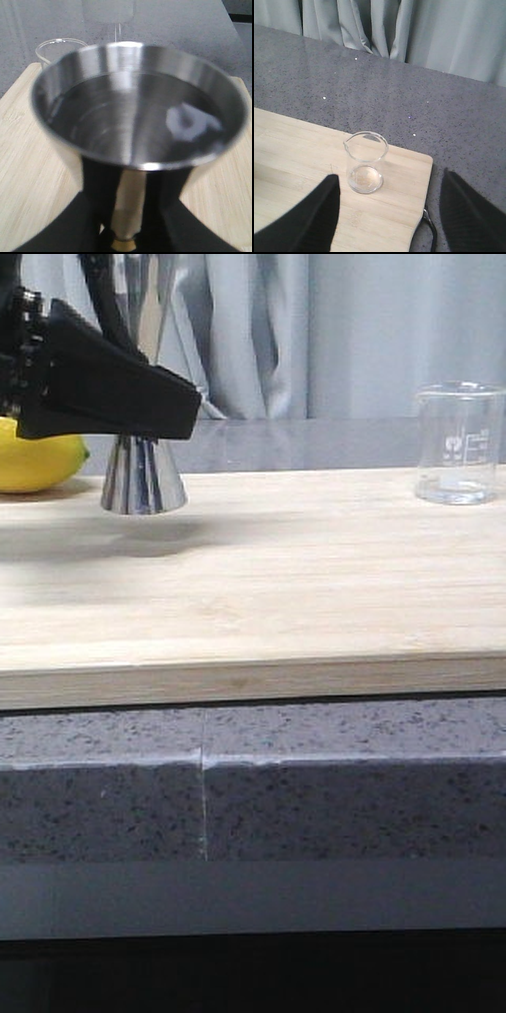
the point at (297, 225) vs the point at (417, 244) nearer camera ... The point at (297, 225).
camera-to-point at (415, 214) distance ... 0.297 meters.
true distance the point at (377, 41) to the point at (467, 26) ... 0.213 meters.
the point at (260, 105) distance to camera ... 0.457 meters.
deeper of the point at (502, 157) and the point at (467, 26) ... The point at (467, 26).
